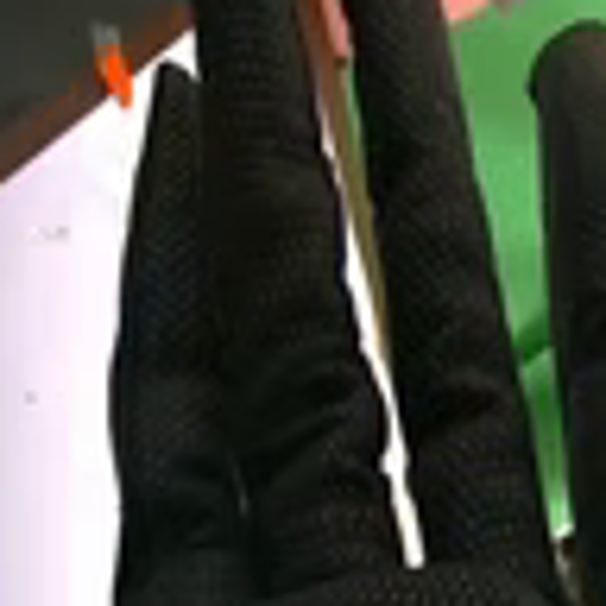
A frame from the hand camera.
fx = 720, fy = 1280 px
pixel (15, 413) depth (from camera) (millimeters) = 203
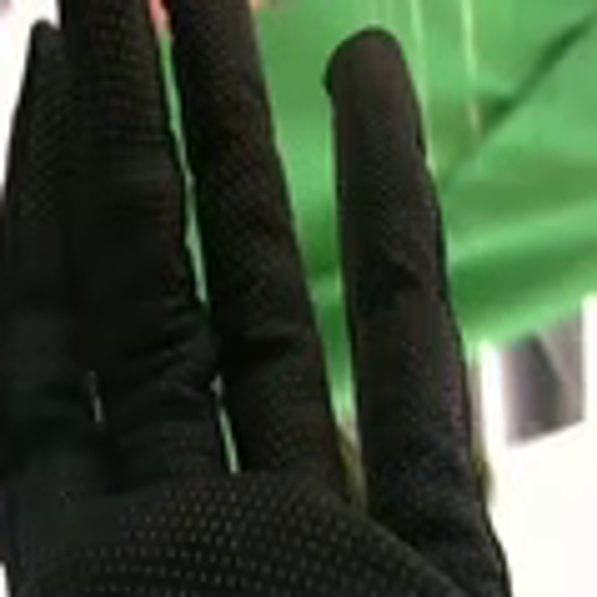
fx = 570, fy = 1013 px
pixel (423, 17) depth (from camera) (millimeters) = 1365
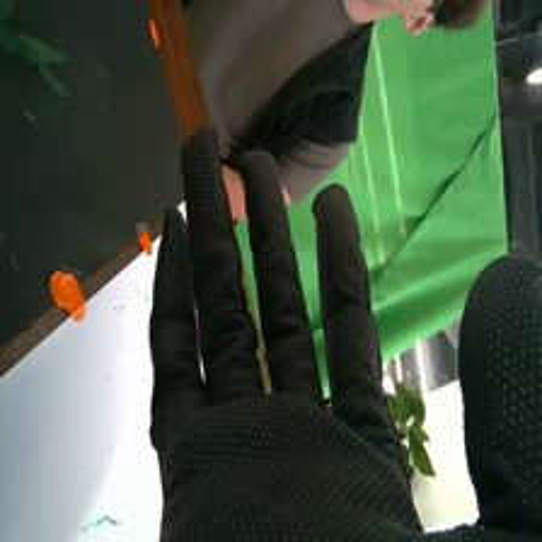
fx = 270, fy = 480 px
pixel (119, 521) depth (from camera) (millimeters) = 174
